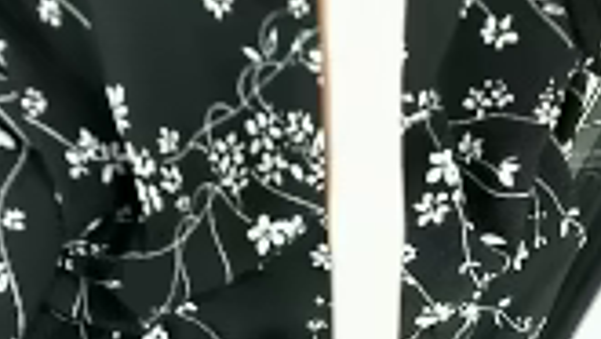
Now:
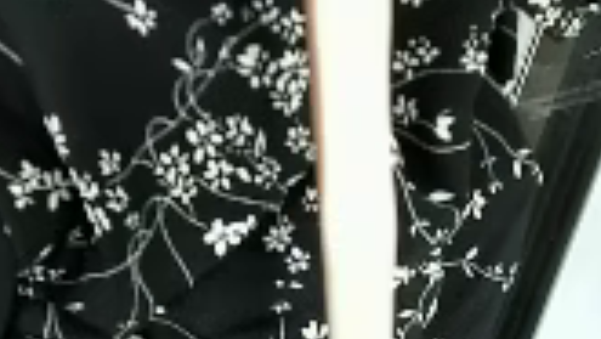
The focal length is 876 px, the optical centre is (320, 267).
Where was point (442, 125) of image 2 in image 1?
[506, 171]
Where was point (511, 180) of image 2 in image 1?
[556, 237]
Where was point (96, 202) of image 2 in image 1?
[150, 179]
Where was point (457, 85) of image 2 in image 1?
[526, 134]
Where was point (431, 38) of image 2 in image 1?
[508, 83]
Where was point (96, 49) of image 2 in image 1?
[172, 30]
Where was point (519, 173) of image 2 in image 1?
[564, 232]
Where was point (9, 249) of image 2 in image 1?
[57, 217]
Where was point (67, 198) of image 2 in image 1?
[121, 173]
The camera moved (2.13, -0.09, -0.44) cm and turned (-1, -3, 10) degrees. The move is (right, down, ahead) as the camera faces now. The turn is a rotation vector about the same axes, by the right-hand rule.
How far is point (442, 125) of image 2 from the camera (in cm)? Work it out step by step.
Match in image 1: (506, 171)
Lens distortion: small
Without the rotation = (506, 171) rotated by (1, 3, -10) degrees = (534, 119)
Disparity in x = 534 - 442 = 92 px
Pixels from centre = 534 - 320 = 214 px
Depth = (focal length * move right - pixels from centre * move ahead) / disparity = (876 * 2.13 - 214 * (-0.44)) / 92 = (1865.88 - (-94.16)) / 92 = 1960.04 / 92 = 21.3 cm
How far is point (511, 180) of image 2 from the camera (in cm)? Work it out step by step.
Match in image 1: (556, 237)
Lens distortion: small
Without the rotation = (556, 237) rotated by (1, 3, -10) degrees = (596, 176)
Disparity in x = 596 - 511 = 85 px
Pixels from centre = 596 - 320 = 276 px
Depth = (focal length * move right - pixels from centre * move ahead) / disparity = (876 * 2.13 - 276 * (-0.44)) / 85 = (1865.88 - (-121.44)) / 85 = 1987.32 / 85 = 23.4 cm
